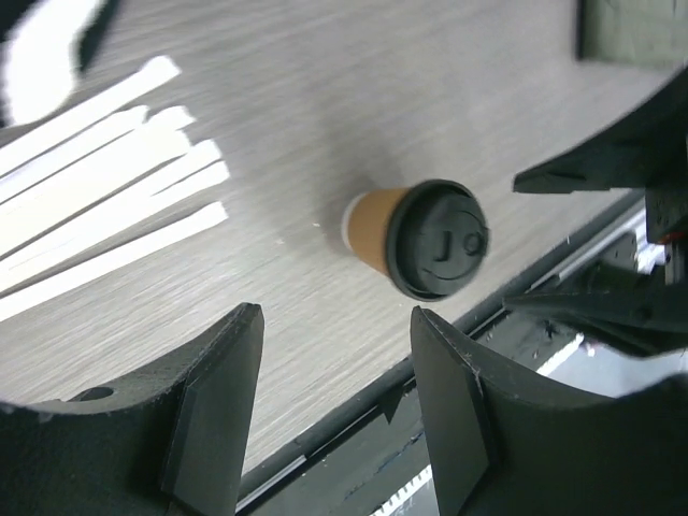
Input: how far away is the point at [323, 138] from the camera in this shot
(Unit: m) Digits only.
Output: 0.341
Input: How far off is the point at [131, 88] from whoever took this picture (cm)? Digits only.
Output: 26.7
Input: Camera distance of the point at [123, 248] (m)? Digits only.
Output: 0.285
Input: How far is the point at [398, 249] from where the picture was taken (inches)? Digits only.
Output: 11.2
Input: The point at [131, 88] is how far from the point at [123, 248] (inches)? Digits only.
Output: 4.1
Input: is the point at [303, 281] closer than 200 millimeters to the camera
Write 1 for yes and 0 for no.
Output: 0
